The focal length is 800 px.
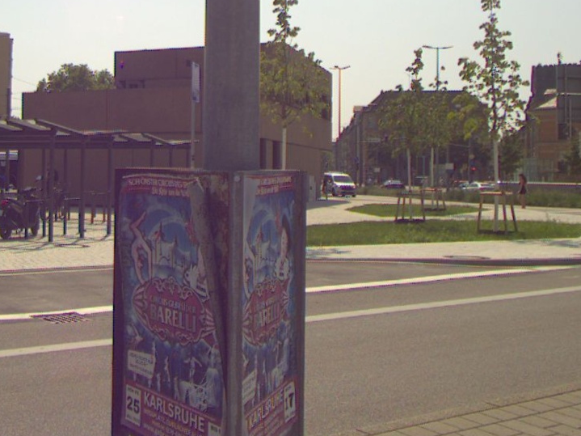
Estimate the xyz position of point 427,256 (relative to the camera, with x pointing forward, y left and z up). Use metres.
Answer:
(14.13, -2.18, -0.58)

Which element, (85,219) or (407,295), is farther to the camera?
(85,219)

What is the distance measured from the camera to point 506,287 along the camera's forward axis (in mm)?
10885

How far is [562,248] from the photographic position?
1517 centimetres

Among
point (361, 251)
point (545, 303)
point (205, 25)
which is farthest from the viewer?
point (361, 251)

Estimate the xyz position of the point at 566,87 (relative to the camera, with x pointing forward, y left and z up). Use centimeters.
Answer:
(3648, -1127, 535)

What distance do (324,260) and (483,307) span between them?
13.0ft

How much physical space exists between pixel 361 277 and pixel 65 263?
166 inches

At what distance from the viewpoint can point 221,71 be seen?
8.56 feet

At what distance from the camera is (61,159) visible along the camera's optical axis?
31708 mm

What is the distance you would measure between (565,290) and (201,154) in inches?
356

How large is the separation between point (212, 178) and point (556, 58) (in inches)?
1413

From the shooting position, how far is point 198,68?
8.55 ft

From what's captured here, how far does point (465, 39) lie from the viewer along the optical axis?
21.7m

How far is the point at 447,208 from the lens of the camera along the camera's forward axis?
32.8 metres

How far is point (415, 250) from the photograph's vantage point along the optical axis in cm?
1447

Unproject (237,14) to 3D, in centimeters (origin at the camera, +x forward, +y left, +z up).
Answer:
(264, 18, 65)

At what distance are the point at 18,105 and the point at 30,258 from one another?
2187 centimetres

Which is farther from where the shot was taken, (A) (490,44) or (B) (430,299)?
(A) (490,44)

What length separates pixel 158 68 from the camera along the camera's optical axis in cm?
4016

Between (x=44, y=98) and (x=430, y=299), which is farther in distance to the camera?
(x=44, y=98)

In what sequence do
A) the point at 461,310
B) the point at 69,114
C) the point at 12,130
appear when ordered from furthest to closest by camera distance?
1. the point at 69,114
2. the point at 12,130
3. the point at 461,310

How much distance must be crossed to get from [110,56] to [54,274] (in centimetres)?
3203
